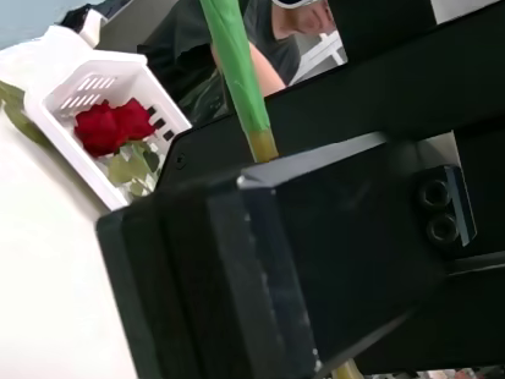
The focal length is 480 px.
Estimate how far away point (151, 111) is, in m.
0.838
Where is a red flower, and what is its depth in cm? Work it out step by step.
Pixel: (102, 128)
Edge pixels: (102, 103), (122, 145)
Size in the image = √((122 - 102)² + (145 - 103)²) = 47 px
Actual size ≈ 6.6 cm
Distance from the camera = focal length · actual size / size in the image = 480 · 6.6 / 47 = 67.4 cm
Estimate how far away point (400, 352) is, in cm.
10.3
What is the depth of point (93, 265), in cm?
56.7
